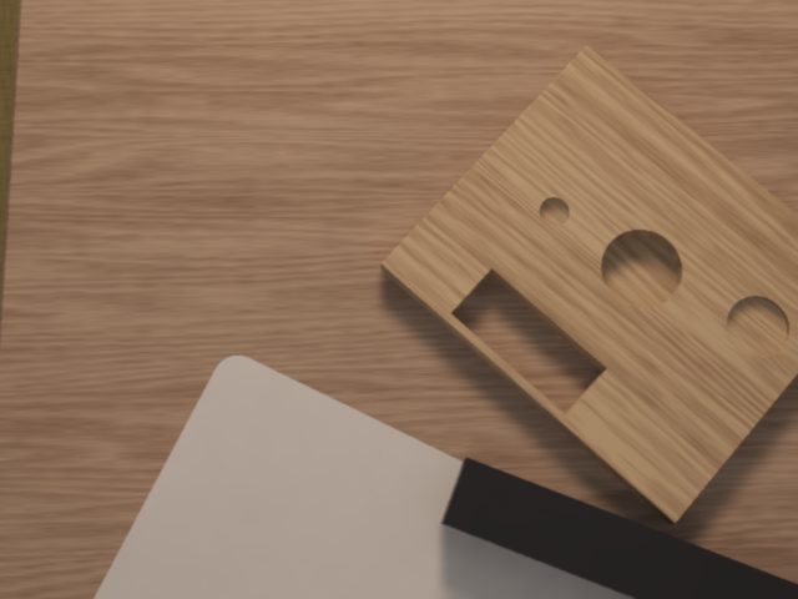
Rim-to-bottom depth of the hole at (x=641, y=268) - 10 millimetres
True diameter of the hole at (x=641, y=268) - 44 millimetres
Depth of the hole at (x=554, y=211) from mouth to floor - 4 millimetres
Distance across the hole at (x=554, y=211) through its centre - 16 millimetres
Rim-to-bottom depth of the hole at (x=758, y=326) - 4 millimetres
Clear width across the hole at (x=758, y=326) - 34 millimetres
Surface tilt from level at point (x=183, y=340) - 0°
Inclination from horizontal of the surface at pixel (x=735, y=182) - 0°
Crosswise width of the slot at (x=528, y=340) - 33 millimetres
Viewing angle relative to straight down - 13°
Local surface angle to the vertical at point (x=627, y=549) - 90°
